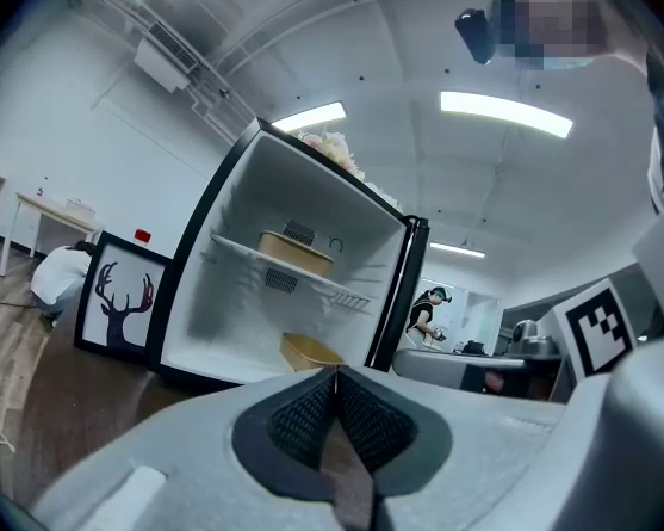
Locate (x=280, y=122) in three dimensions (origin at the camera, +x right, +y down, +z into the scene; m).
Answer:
(-0.684, -1.906, 2.023)

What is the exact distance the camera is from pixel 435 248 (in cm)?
470.8

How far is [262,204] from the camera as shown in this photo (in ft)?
1.549

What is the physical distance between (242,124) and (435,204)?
4.269 metres

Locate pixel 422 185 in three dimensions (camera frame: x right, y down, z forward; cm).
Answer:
(190.6, -172.6, 343.5)

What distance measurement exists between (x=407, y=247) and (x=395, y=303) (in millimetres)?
139

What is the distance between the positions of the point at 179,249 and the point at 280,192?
27.6 centimetres

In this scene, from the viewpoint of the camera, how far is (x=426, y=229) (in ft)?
1.319

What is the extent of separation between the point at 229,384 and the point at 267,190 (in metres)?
0.429

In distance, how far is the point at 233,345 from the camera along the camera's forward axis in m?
0.363

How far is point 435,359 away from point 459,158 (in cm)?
371.4

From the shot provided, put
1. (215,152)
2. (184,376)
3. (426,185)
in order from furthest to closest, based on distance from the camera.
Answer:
1. (426,185)
2. (215,152)
3. (184,376)

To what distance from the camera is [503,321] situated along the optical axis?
3588 mm

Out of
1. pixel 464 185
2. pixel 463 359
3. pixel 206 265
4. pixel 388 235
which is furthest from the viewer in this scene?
pixel 464 185

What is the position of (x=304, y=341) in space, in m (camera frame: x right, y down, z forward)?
(-0.080, 0.218, 0.485)

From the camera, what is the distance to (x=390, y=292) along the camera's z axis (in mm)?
400

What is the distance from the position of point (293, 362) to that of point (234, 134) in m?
3.576

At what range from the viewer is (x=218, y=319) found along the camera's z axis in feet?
1.328

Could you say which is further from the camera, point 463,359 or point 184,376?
point 184,376

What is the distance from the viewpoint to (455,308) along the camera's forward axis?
4.118 m

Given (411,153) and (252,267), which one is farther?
(411,153)

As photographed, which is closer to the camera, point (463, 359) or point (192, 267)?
point (463, 359)

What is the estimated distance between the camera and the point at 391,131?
2.577 meters
